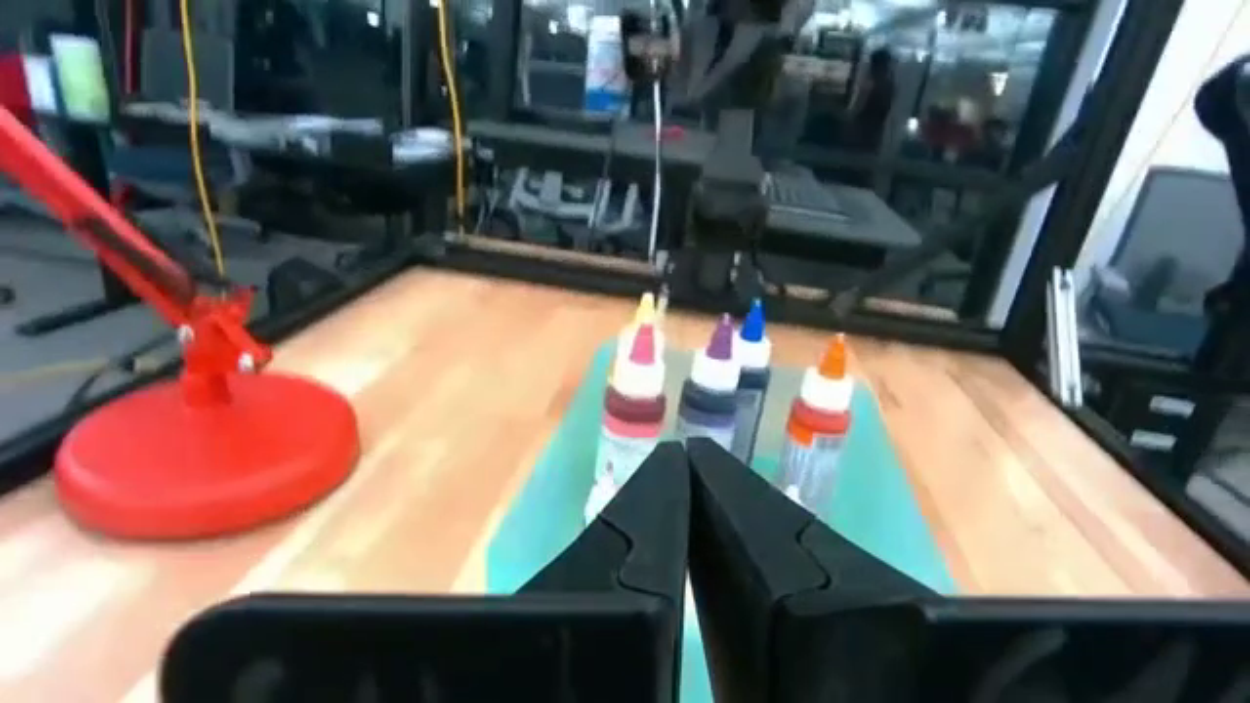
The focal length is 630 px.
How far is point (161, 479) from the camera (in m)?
0.32
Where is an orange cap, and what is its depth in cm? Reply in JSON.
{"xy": [834, 352], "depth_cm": 35.7}
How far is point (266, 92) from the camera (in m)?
2.83
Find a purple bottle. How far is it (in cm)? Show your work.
Position in the image: (709, 389)
Endpoints: (689, 378), (738, 383)
Size in pixels = sqrt((738 - 689)**2 + (383 - 378)**2) = 49 px
Actual size ~ 2.8 cm
Distance = focal length * actual size / size in pixels = 630 * 2.8 / 49 = 36.0 cm
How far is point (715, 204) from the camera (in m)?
0.70
